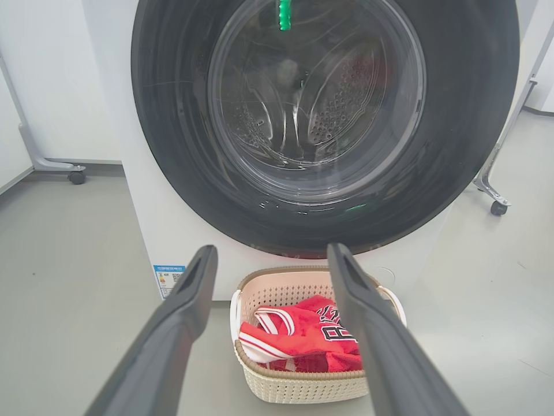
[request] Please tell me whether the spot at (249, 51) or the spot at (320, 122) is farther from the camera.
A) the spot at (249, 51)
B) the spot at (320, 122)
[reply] B
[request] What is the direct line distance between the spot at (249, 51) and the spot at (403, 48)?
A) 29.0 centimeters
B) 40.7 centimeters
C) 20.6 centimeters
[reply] C
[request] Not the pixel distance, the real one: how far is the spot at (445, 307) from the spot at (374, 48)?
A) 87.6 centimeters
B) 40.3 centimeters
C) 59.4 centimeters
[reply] C
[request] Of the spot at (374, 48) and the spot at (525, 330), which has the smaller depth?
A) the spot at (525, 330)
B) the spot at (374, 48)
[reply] B
